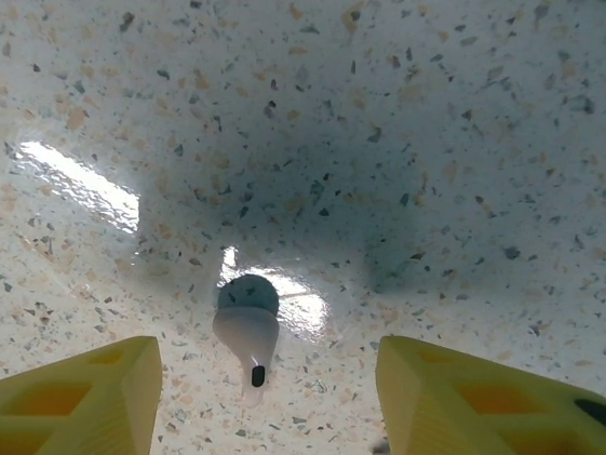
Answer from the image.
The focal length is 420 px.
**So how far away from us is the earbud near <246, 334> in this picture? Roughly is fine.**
The camera is 103 millimetres from the earbud near <246, 334>.

